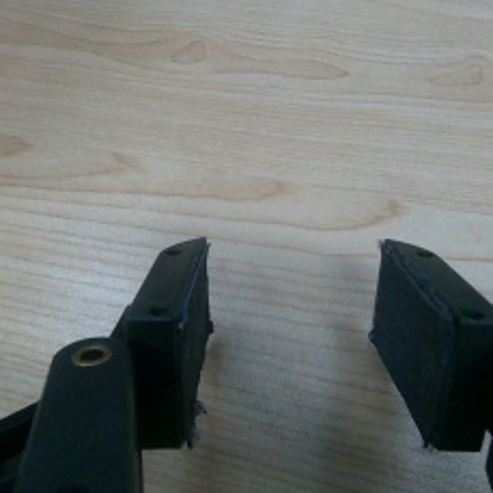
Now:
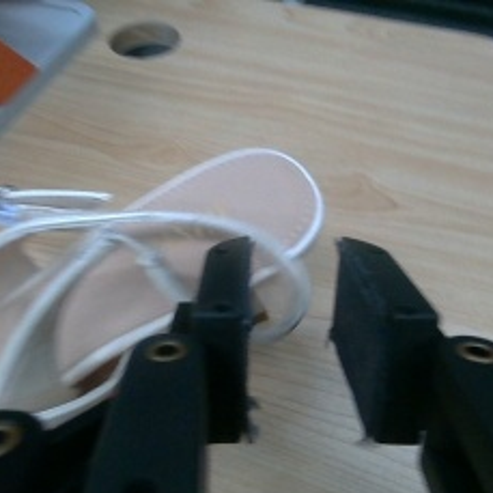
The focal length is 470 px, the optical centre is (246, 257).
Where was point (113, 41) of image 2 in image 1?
out of view
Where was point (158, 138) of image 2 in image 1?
[175, 31]
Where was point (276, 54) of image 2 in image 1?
out of view
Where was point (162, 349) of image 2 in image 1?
on the gripper
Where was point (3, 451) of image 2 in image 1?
on the gripper
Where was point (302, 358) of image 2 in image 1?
hidden
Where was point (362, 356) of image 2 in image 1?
on the gripper
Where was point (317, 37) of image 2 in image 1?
out of view
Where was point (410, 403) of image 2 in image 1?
on the gripper
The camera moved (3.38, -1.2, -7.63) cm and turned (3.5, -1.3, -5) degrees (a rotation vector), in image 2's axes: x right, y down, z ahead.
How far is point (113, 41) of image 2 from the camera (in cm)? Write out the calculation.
In image 1: out of view, so can't triangulate
Depth by eye ≈ 32.9 cm
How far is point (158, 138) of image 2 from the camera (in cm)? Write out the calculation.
In image 1: (175, 31)
Lens distortion: small
Corrected for the turn = (175, 31) rotated by (-3.5, 1.3, 5) degrees = (206, 61)
Shift in y = 61 - 138 = -77 px
Pixels from centre = 61 - 257 = -196 px
Depth = (focal length * move down - pixels from centre * move ahead) / shift = (470 * (-1.2) - (-196) * (-7.63)) / (-77) = (-564 - 1495.48) / (-77) = -2059.48 / (-77) = 26.7 cm
